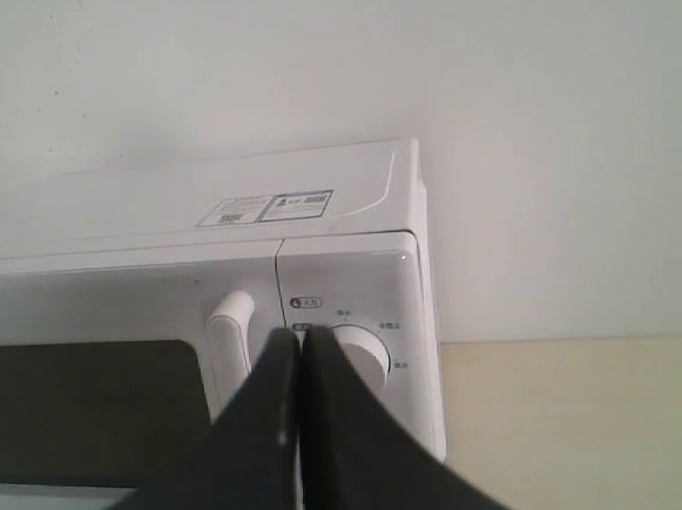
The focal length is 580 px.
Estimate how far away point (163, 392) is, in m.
0.387
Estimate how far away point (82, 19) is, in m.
0.630
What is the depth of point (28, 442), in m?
0.439
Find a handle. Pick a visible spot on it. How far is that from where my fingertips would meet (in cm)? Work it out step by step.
Where the fingertips would meet: pixel (301, 367), depth ≈ 12.0 cm
Handle: pixel (231, 333), depth ≈ 31.7 cm
Ahead = object depth - fingertip depth = 31.7 - 12.0 = 19.7 cm
Right of the fingertips ≈ -3.9 cm
Down from the fingertips ≈ 3.4 cm
Total distance = √(ahead² + right² + down²) = √(19.7² + (-3.9)² + 3.4²) = 20.4 cm
